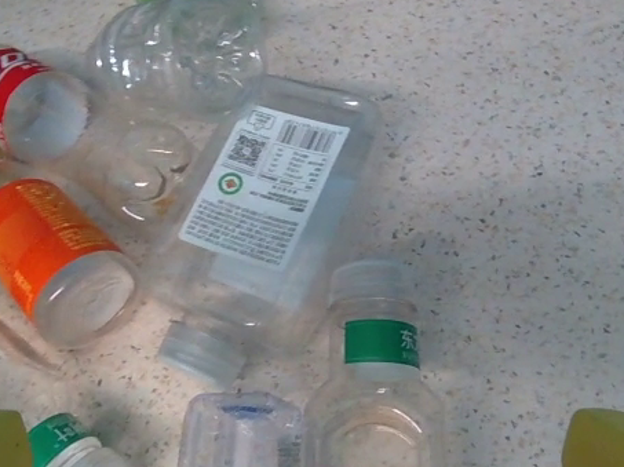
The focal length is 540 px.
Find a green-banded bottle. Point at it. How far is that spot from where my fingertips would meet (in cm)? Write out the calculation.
Where the fingertips would meet: pixel (295, 438), depth ≈ 9.3 cm
Green-banded bottle: pixel (373, 440), depth ≈ 25.6 cm
Forward = object depth − fingertip depth = 25.6 − 9.3 = 16.3 cm
Right of the fingertips ≈ 4.0 cm
Down from the fingertips ≈ 6.1 cm
Straight-line distance = √(forward² + right² + down²) = √(16.3² + 4.0² + 6.1²) = 17.9 cm
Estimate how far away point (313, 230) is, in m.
0.252
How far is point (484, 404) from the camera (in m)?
0.253
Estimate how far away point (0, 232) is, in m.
0.279
